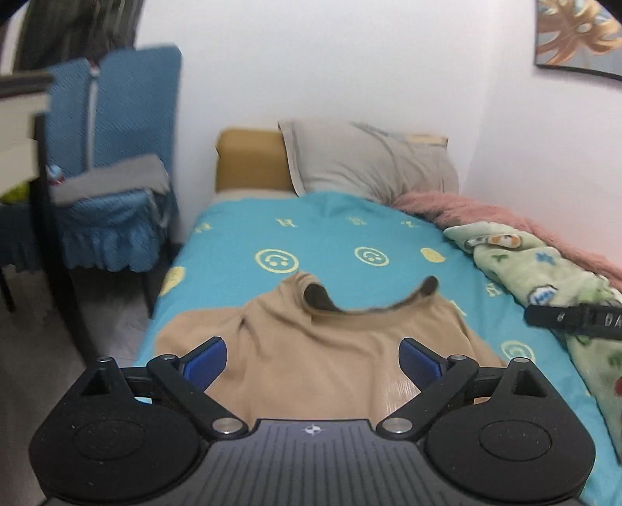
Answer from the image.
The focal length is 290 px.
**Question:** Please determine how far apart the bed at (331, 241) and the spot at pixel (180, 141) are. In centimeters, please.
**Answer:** 77.9

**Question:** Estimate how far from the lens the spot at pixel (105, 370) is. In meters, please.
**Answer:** 0.075

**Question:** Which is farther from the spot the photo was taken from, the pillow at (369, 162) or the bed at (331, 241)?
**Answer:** pillow

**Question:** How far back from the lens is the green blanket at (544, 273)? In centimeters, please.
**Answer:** 50.0

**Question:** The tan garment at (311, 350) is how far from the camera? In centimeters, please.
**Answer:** 28.4

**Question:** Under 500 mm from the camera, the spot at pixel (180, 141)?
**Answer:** no

